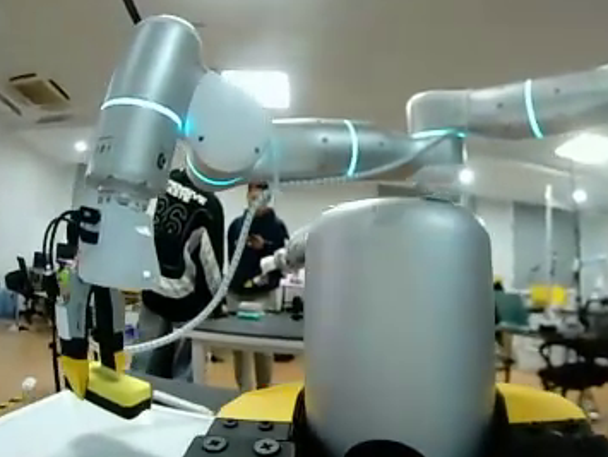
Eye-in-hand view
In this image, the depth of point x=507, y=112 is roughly 0.5 m.
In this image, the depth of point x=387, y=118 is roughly 3.5 m.
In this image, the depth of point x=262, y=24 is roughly 2.3 m.
